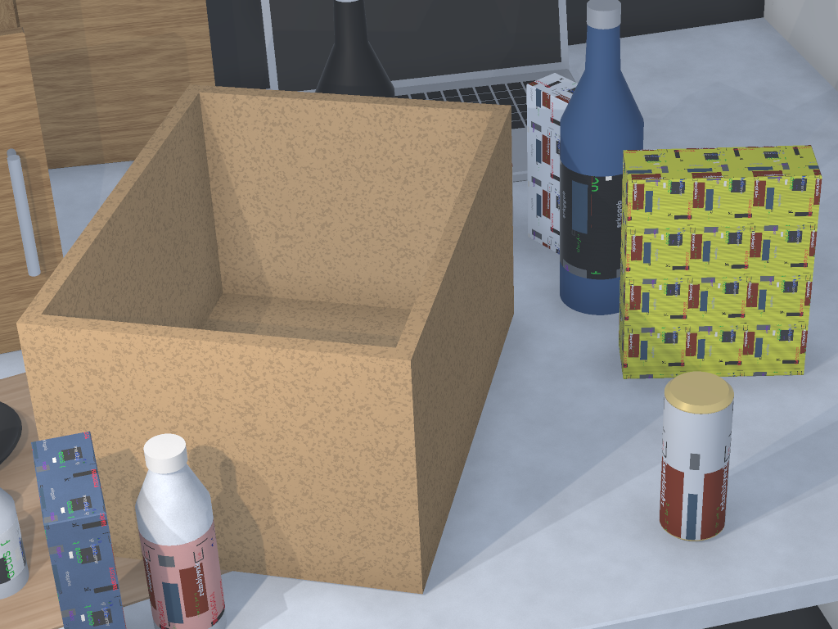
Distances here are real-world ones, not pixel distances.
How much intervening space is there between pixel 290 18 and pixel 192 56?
16.2 cm

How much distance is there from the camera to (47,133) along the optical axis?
6.517 ft

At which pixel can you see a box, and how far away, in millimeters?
[717,260], 1568 millimeters

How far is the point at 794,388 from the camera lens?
5.304 feet

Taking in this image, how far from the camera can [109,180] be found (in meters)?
1.988

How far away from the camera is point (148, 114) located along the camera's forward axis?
199.0 centimetres

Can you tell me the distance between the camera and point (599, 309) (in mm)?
1724

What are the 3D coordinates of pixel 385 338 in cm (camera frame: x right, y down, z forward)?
(-3.2, 2.3, 169.9)

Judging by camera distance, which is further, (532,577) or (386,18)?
(386,18)

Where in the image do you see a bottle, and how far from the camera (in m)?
[178, 540], 1.313 m

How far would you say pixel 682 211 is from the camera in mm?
1542

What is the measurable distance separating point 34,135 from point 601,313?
0.549m

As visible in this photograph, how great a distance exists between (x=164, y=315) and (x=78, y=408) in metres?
0.252

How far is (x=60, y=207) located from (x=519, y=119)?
516 mm

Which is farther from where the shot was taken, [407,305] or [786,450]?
[407,305]

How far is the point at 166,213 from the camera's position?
5.257 feet

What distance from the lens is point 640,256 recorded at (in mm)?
1567

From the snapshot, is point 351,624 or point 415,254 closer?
point 351,624

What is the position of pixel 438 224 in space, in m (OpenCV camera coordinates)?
(0.018, -0.083, 1.680)
